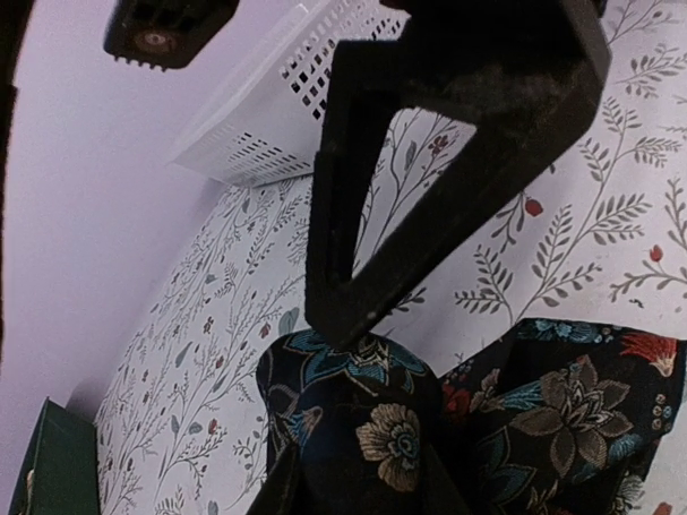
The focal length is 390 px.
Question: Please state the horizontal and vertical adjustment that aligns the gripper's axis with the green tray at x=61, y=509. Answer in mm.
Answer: left: 306mm / down: 251mm

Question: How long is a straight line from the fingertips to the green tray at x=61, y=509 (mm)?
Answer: 401mm

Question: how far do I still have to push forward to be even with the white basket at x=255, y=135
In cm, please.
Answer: 21.9cm

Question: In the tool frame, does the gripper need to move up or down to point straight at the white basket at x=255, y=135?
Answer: up

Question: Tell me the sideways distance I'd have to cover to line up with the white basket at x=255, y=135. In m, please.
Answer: left: 0.077m

